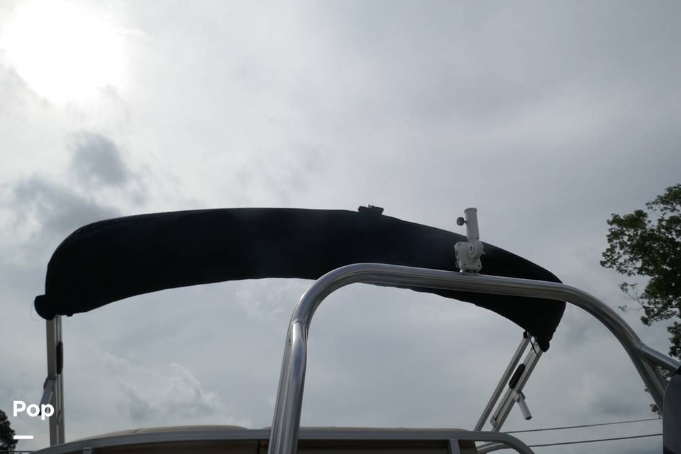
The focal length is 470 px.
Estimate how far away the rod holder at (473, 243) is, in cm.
125.0
